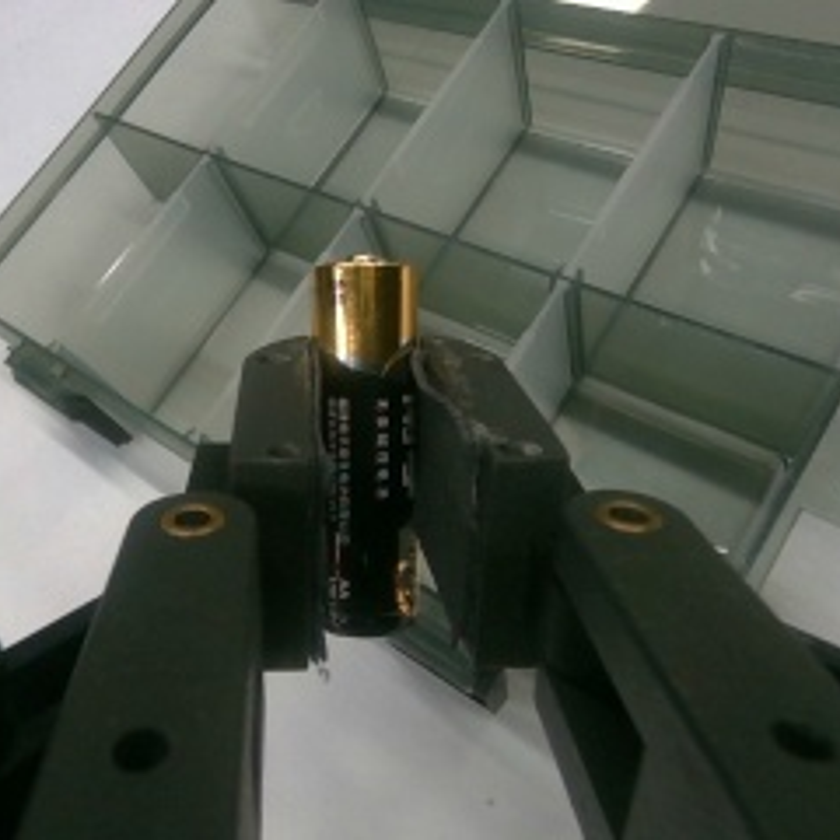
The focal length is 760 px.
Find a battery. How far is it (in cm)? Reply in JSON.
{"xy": [365, 330], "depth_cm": 8.7}
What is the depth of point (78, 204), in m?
0.21
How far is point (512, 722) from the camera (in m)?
0.15
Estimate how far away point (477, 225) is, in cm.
20.2
